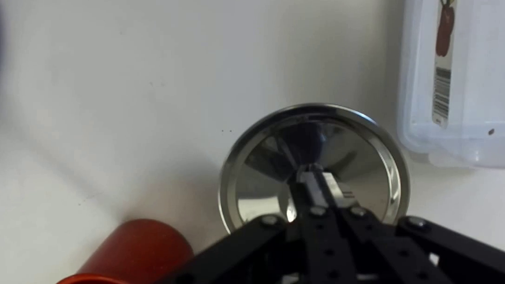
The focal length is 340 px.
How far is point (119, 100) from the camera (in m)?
0.258
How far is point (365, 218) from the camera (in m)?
0.125
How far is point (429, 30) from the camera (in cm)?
21.2
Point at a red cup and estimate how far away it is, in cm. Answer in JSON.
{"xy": [144, 250], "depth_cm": 24.6}
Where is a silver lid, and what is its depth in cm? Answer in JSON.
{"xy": [324, 136], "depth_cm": 17.5}
